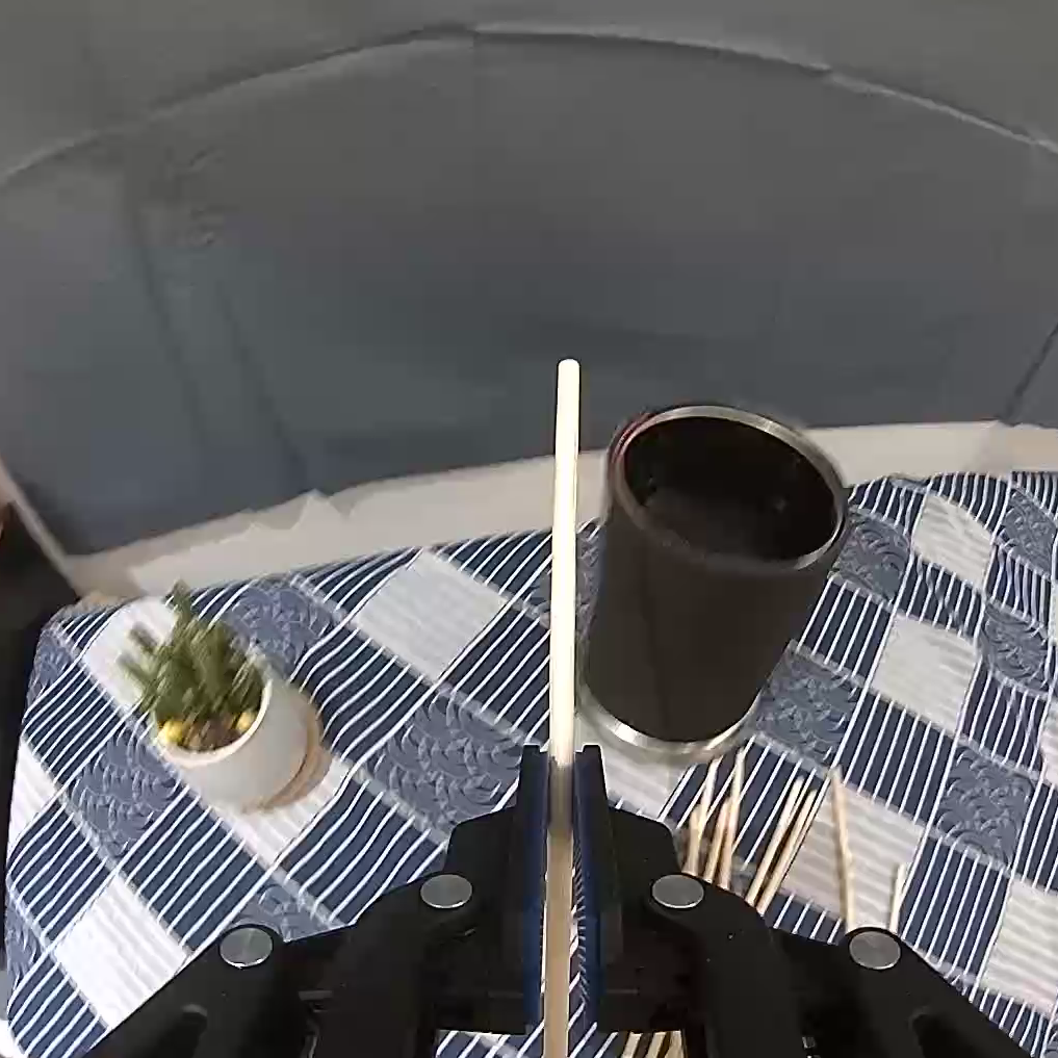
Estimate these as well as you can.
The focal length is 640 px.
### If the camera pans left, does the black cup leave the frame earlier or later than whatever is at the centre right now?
earlier

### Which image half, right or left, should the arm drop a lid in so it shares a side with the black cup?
right

